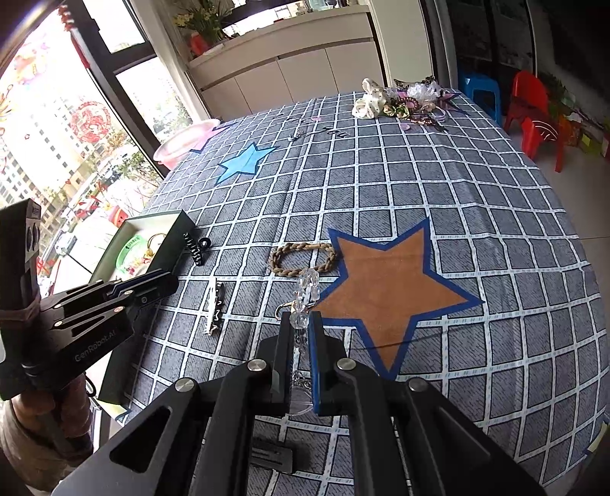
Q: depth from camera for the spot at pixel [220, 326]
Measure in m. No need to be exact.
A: I'd say 0.22 m.
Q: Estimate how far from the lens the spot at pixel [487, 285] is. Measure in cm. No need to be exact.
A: Around 16 cm.
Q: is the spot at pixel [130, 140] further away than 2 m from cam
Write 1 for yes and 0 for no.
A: 0
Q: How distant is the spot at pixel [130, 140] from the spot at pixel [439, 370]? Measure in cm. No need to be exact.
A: About 152 cm, straight-line.
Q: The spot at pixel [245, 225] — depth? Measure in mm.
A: Its depth is about 290 mm.
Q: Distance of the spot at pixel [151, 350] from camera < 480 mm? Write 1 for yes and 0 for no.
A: 1
